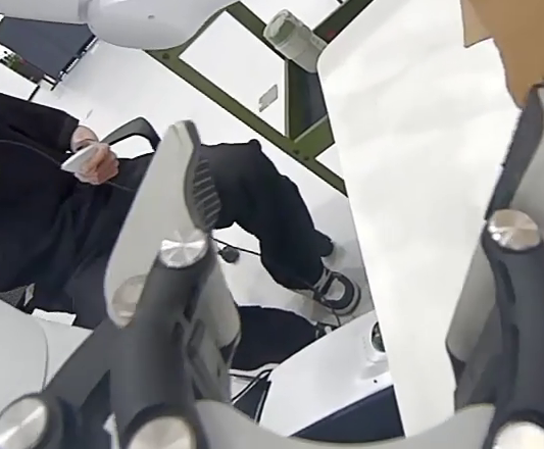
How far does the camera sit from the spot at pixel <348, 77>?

It's roughly 624 millimeters from the lens.

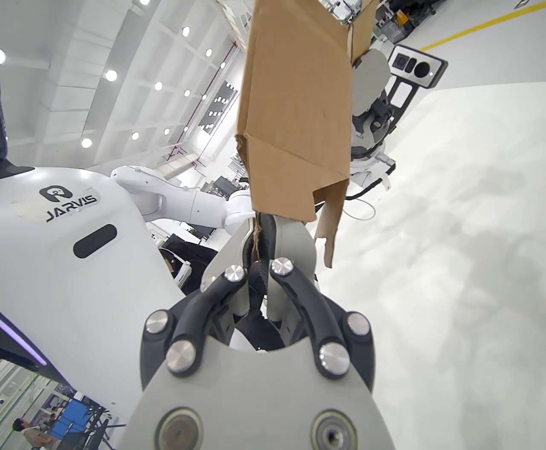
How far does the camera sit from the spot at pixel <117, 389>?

It's roughly 279 millimeters from the lens.

